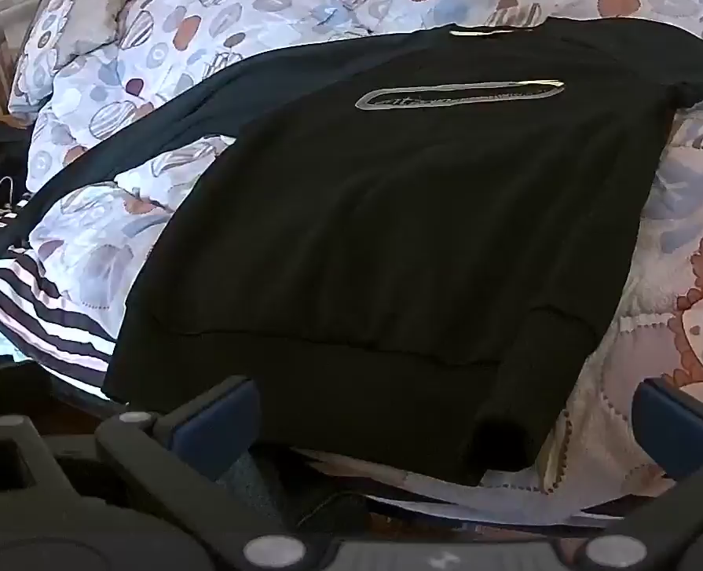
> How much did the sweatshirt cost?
The photo can't show what the sweatshirt cost.
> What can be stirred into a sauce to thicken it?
A cornstarch slurry
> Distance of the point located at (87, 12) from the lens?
As far as I can tell, the point located at (87, 12) is 36.7 inches from the camera.
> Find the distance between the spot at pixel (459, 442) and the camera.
The z-distance from the camera to the spot at pixel (459, 442) is 11.4 inches.
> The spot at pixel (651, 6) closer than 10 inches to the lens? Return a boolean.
false
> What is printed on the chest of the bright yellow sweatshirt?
The sweatshirt isn't bright yellow but very dark, and its chest has a pale elongated outline with lettering too unclear to read.
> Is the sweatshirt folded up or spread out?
Spread out
